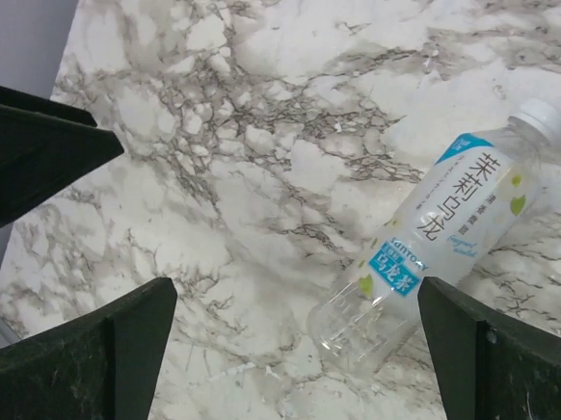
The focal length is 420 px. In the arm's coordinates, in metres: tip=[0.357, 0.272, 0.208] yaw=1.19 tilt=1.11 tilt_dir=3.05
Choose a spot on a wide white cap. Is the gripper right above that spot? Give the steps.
Wide white cap: pixel (536, 111)
Going straight down, the gripper lands at: (403, 290)
Gap right in the picture ≈ 0.082 m
Gap up in the picture ≈ 0.104 m
Picture right, in the arm's axes = (cos(yaw), sin(yaw)) = (cos(1.19), sin(1.19)) = (0.372, 0.928)
Picture up, in the arm's axes = (-sin(yaw), cos(yaw)) = (-0.928, 0.372)
Move = gap right · picture right + gap up · picture up = 0.082 · (0.372, 0.928) + 0.104 · (-0.928, 0.372) = (-0.066, 0.115) m
New position = tip + move = (0.357, 0.272) + (-0.066, 0.115) = (0.291, 0.387) m
Length of the move = √((-0.066)² + 0.115²) = 0.133 m
Lined up (within 0.02 m)? 0.133 ≥ 0.02, so no
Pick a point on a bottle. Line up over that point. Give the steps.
Bottle: pixel (476, 190)
Going straight down, the gripper lands at: (403, 290)
Gap right in the picture ≈ 0.047 m
Gap up in the picture ≈ 0.057 m
Picture right, in the arm's axes = (cos(yaw), sin(yaw)) = (cos(1.19), sin(1.19)) = (0.372, 0.928)
Picture up, in the arm's axes = (-sin(yaw), cos(yaw)) = (-0.928, 0.372)
Move = gap right · picture right + gap up · picture up = 0.047 · (0.372, 0.928) + 0.057 · (-0.928, 0.372) = (-0.035, 0.065) m
New position = tip + move = (0.357, 0.272) + (-0.035, 0.065) = (0.322, 0.337) m
Length of the move = √((-0.035)² + 0.065²) = 0.074 m
Lined up before moving (within 0.02 m)? 0.074 ≥ 0.02, so no
